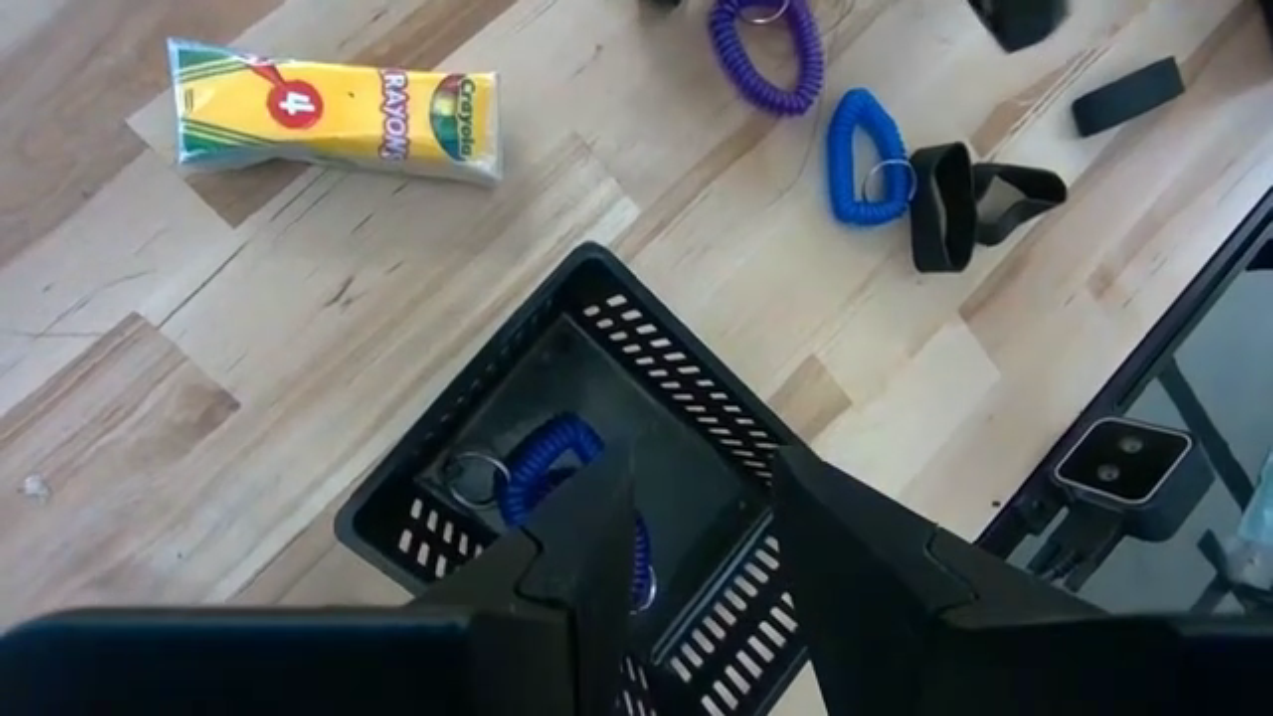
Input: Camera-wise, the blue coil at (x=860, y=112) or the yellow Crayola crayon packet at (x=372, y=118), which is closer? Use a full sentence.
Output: Between the blue coil at (x=860, y=112) and the yellow Crayola crayon packet at (x=372, y=118), the one more in the foreground is the yellow Crayola crayon packet.
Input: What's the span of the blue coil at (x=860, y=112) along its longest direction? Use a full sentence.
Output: Measured along its longest side, the blue coil at (x=860, y=112) is about 2.3 inches.
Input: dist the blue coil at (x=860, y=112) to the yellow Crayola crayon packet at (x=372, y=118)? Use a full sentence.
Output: As the crow flies, the blue coil at (x=860, y=112) to the yellow Crayola crayon packet at (x=372, y=118) is 7.7 inches.
